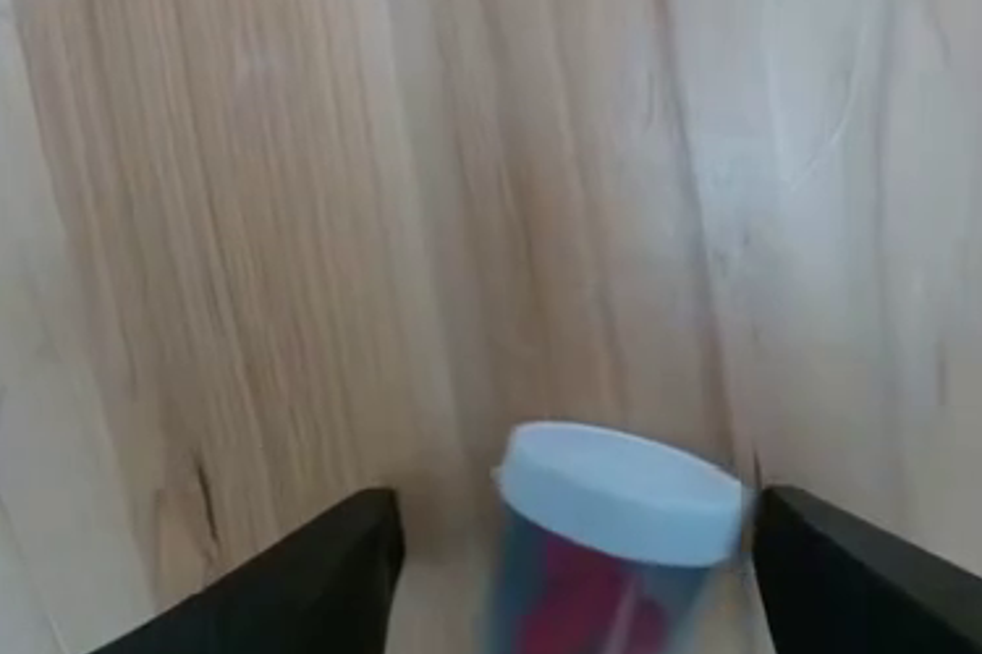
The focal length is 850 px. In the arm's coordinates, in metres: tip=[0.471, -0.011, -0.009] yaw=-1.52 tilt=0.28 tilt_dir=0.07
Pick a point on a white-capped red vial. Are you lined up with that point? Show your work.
White-capped red vial: pixel (593, 610)
Spot straight below the gripper: (581, 521)
Gap right in the picture ≈ 0.001 m
Gap up in the picture ≈ -0.009 m
Picture right, in the arm's axes = (cos(yaw), sin(yaw)) = (cos(-1.52), sin(-1.52)) = (0.051, -0.999)
Picture up, in the arm's axes = (-sin(yaw), cos(yaw)) = (0.999, 0.051)
Move = gap right × picture right + gap up × picture up = 0.001 × (0.051, -0.999) + (-0.009) × (0.999, 0.051) = (-0.009, -0.001) m
Goal = tip + move = (0.471, -0.011) + (-0.009, -0.001) = (0.462, -0.012) m
Length of the move = √((-0.009)² + (-0.001)²) = 0.009 m
Lined up (within 0.02 m)? 0.009 < 0.02, so yes
